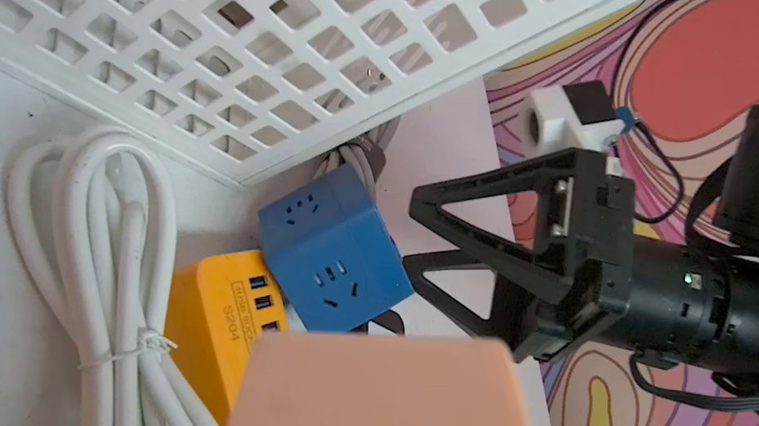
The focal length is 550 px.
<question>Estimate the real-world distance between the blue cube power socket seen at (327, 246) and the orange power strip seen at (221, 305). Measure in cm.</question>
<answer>6.0 centimeters</answer>
